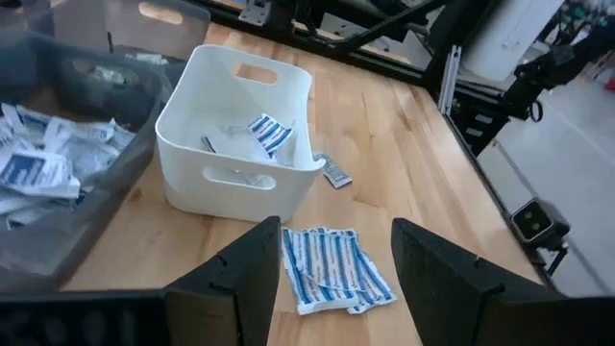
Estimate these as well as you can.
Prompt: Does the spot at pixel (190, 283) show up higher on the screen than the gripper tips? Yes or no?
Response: No.

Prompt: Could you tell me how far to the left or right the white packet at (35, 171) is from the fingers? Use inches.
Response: Best guess: 8.1 in to the left.

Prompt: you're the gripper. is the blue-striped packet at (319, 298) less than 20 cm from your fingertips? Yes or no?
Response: Yes.

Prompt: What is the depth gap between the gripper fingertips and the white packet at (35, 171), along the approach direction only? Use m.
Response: 0.109 m from the fingertips.

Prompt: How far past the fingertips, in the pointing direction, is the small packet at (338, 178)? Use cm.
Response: Roughly 26.1 cm.

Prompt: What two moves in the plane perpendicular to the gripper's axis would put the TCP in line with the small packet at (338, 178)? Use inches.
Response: It's 0.9 in to the right and 3.0 in down.

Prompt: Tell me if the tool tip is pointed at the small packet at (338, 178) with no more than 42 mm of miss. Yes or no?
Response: No.

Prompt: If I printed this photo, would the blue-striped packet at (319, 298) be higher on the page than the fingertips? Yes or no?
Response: No.

